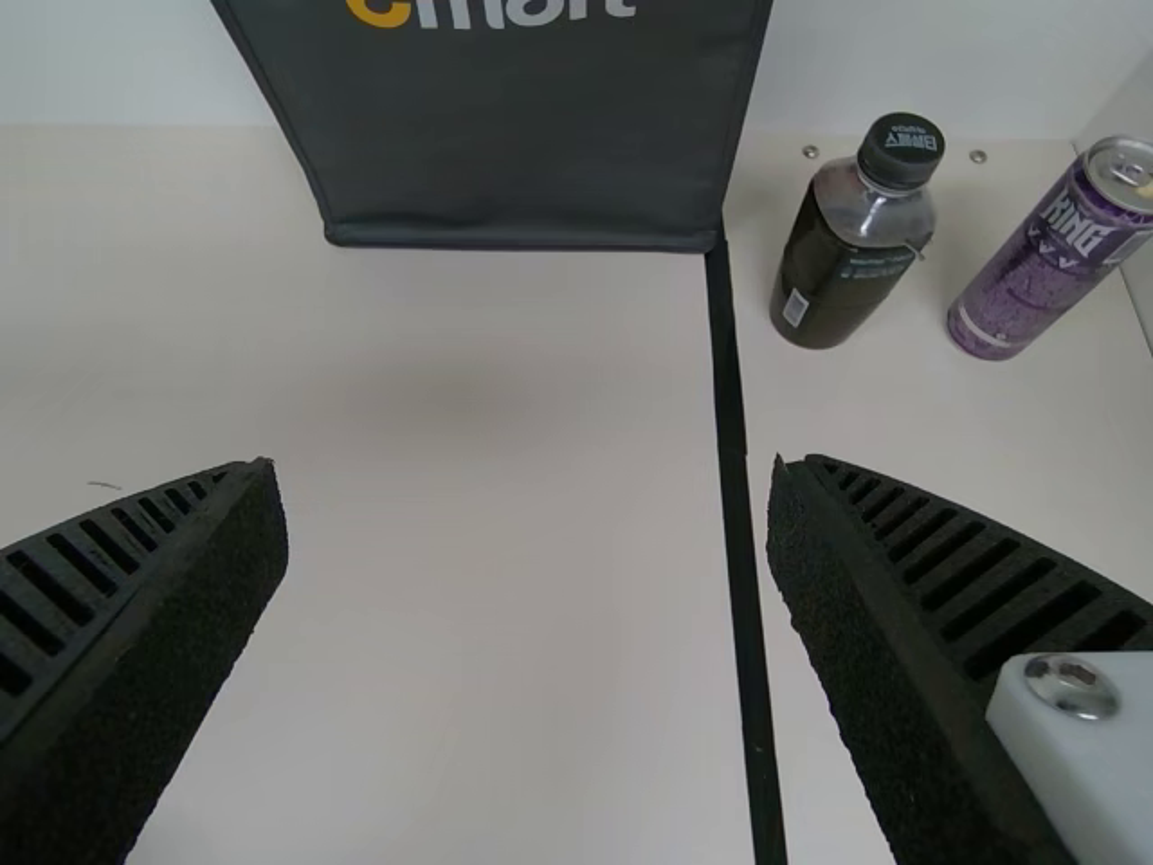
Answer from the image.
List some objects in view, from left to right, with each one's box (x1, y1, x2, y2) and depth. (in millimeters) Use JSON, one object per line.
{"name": "black emart bag", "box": [213, 0, 771, 250], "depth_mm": 446}
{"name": "dark plastic bottle", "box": [771, 114, 944, 348], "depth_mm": 393}
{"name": "purple beverage can", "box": [948, 137, 1153, 360], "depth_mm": 373}

